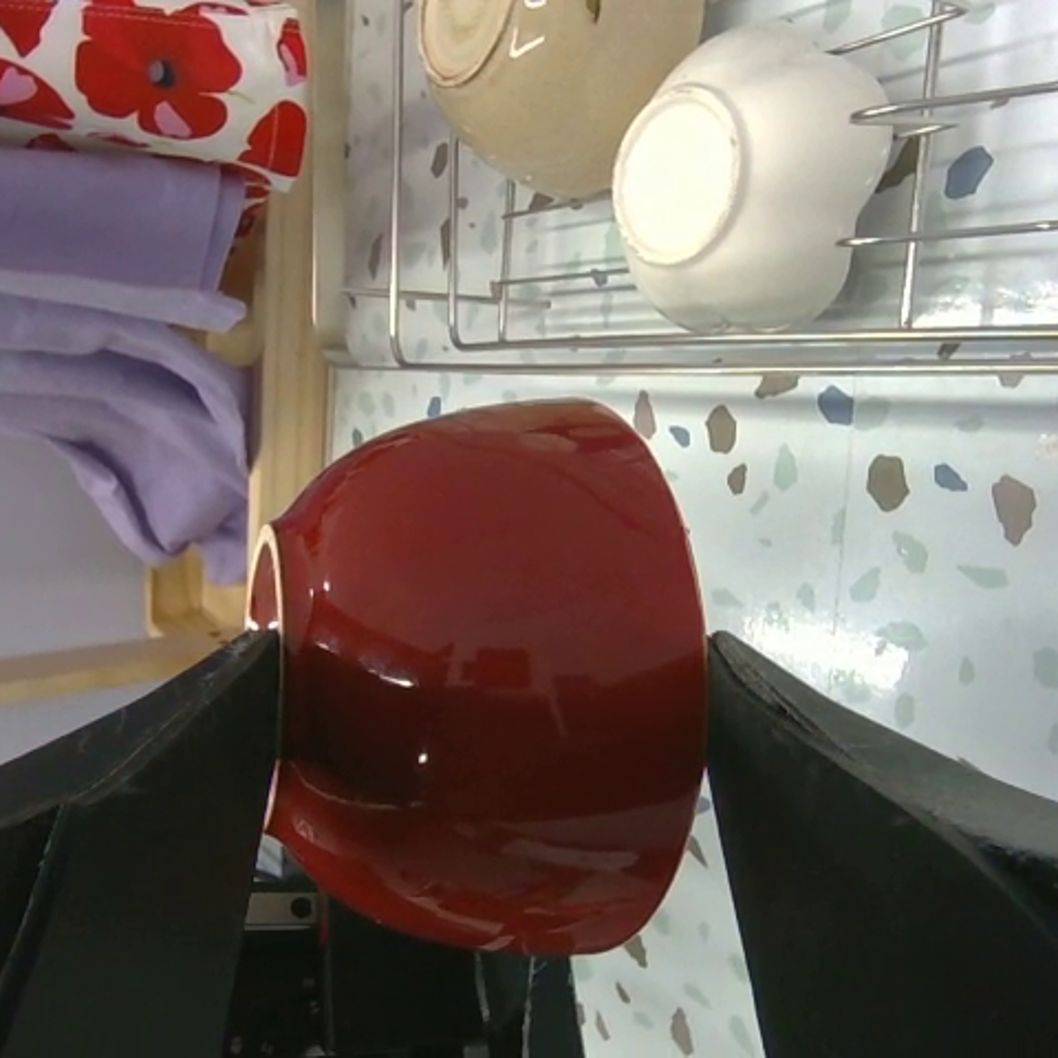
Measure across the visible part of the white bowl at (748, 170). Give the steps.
Real span ≈ 7.8 cm
Edge pixels: (624, 137), (855, 217)
Apparent span = √((855 - 624)² + (217 - 137)²) = 244 px
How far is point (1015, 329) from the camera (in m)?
0.26
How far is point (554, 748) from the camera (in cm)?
13.2
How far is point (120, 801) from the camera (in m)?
0.09
